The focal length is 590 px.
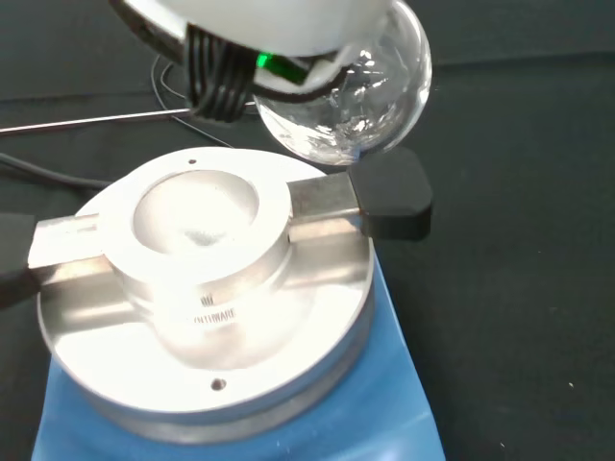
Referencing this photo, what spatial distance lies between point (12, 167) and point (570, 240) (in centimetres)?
39.5

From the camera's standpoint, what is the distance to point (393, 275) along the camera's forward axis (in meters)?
0.370

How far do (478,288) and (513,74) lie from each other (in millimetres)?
237

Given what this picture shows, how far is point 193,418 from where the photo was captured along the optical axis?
216 mm

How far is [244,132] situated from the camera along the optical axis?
1.498 ft

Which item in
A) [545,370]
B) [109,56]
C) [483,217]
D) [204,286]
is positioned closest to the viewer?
[204,286]

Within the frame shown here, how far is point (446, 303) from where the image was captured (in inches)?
14.01

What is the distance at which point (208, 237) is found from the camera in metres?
0.249

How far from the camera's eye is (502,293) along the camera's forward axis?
0.360m

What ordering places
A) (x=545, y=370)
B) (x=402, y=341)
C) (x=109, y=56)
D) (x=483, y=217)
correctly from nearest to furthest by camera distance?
(x=402, y=341), (x=545, y=370), (x=483, y=217), (x=109, y=56)

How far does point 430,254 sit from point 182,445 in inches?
8.16

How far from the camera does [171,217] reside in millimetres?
251

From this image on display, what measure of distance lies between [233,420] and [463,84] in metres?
0.376

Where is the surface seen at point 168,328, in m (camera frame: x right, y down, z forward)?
(-0.056, 0.038, 0.231)

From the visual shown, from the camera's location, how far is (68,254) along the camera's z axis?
233 mm

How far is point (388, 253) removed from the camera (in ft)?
1.255

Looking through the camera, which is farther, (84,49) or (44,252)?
(84,49)

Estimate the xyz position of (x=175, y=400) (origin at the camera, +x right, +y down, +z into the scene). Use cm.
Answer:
(-4.8, 6.1, 21.2)

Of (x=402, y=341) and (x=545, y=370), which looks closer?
(x=402, y=341)

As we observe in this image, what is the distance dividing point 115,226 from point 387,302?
0.416 ft

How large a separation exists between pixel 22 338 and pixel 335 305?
0.202 metres

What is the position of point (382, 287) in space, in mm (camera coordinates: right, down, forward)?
(35, 27, 282)

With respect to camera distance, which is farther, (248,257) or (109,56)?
(109,56)
